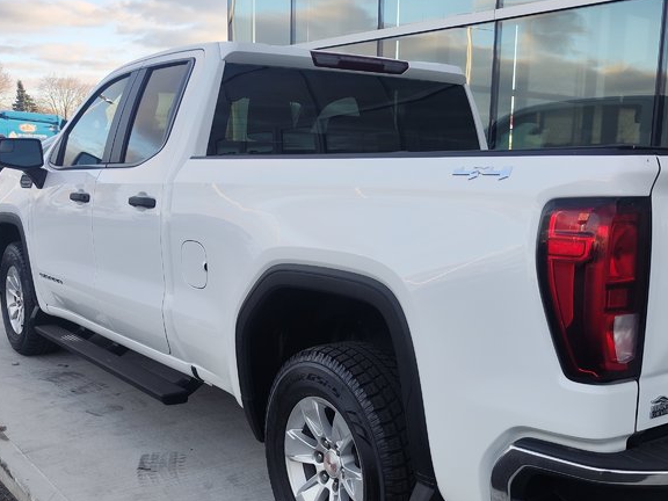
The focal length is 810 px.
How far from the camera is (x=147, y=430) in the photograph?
180 inches

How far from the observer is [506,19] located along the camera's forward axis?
826 centimetres

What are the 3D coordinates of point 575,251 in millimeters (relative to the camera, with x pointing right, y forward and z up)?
(588, 1929, -1)

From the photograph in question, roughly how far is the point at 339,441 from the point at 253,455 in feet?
4.90

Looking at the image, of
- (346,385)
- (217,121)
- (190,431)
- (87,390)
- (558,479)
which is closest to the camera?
(558,479)

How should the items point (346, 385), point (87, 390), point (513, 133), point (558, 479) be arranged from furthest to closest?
point (513, 133) > point (87, 390) > point (346, 385) > point (558, 479)

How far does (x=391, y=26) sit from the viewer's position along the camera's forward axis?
387 inches

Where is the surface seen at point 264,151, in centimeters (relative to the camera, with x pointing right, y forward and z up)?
(-33, 395, 47)

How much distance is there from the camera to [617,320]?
6.36ft

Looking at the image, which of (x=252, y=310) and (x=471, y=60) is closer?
(x=252, y=310)

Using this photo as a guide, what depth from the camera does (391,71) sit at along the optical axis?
421 centimetres

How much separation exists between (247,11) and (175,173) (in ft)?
30.1

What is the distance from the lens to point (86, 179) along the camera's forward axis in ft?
15.2

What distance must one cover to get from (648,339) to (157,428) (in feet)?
10.8

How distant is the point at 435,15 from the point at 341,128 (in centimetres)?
561

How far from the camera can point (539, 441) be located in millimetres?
2062

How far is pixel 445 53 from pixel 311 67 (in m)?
5.35

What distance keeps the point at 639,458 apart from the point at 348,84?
269 centimetres

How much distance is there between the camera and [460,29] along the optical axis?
29.1ft

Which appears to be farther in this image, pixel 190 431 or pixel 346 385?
pixel 190 431

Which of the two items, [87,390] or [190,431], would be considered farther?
[87,390]

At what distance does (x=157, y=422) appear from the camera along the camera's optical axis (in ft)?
15.5

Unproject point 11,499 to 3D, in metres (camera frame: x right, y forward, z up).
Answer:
(-1.52, 3.84, -1.18)
